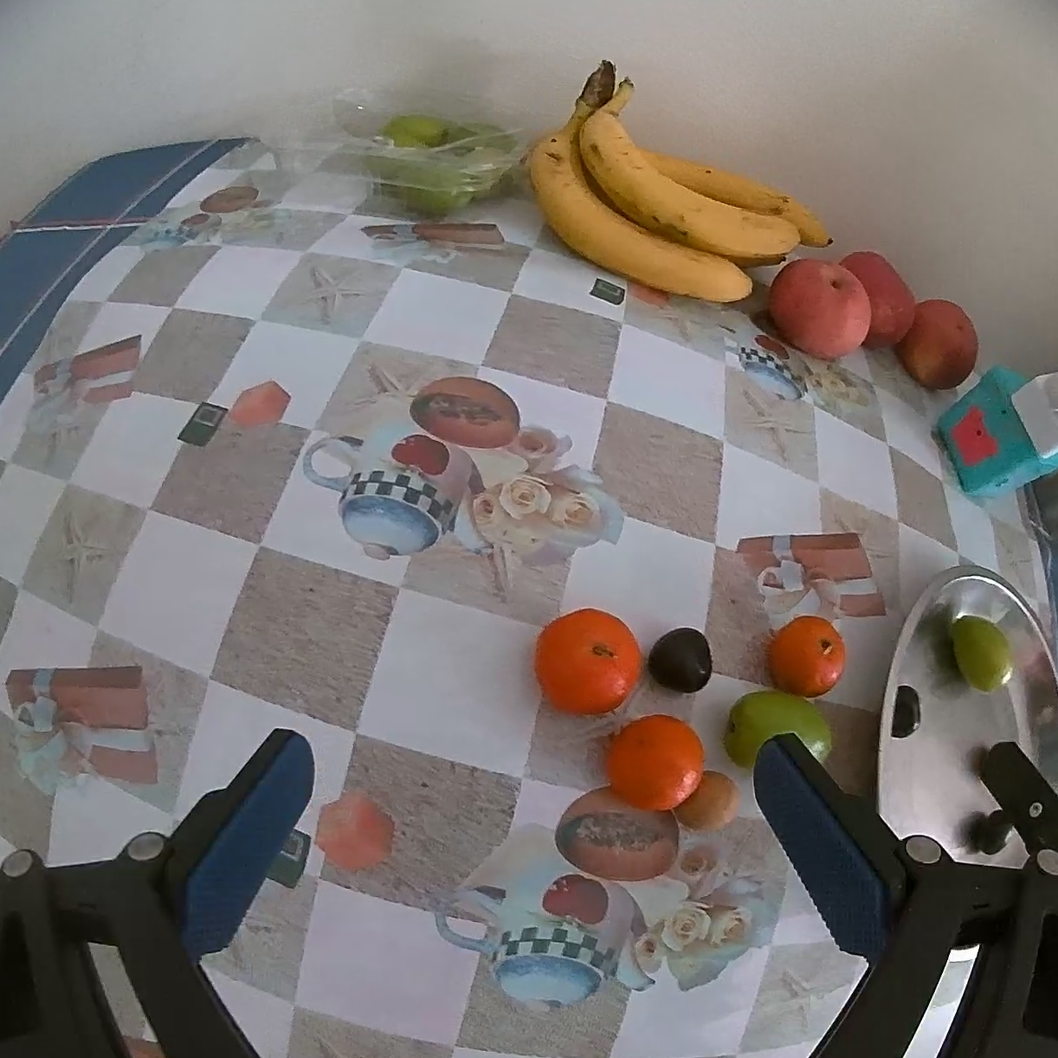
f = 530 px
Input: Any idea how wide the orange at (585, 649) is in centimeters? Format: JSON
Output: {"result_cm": 3.9}
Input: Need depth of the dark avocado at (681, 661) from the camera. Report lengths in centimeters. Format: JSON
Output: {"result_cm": 21.0}
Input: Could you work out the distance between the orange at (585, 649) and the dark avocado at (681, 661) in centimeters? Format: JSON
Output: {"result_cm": 4.8}
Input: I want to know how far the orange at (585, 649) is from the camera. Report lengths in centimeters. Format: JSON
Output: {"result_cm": 18.9}
